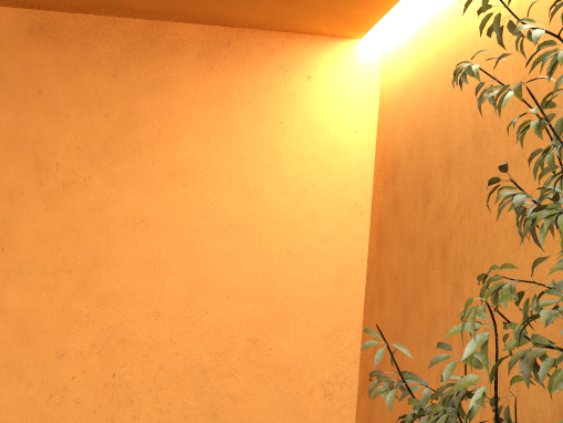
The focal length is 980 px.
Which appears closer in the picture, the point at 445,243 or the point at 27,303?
the point at 445,243

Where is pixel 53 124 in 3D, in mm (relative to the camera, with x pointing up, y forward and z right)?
(483, 5423, -1268)

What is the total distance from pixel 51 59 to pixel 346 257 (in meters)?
1.99

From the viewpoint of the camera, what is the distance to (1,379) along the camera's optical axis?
5334 millimetres

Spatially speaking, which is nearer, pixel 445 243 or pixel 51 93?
pixel 445 243

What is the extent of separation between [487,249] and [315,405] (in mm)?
2216

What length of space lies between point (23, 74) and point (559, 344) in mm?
3533

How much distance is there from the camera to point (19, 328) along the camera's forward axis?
5.36m

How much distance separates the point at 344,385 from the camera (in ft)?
18.3

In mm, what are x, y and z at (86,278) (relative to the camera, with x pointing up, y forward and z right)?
(-373, 5418, -1088)

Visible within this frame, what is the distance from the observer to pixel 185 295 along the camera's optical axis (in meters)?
5.48

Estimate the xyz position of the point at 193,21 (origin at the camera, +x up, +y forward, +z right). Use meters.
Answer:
(1.05, 5.49, -0.49)

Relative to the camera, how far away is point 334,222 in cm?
561

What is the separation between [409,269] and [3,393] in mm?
2361

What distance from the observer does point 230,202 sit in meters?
5.54

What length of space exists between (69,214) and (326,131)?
1.53 metres

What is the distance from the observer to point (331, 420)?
18.3 feet

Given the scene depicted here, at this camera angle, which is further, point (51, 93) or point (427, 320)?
point (51, 93)

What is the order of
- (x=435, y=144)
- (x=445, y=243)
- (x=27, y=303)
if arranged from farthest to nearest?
(x=27, y=303), (x=435, y=144), (x=445, y=243)

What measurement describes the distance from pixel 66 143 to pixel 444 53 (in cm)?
218

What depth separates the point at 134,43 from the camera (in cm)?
550

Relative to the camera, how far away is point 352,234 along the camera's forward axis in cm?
562

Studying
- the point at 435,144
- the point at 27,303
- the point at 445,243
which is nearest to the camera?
the point at 445,243
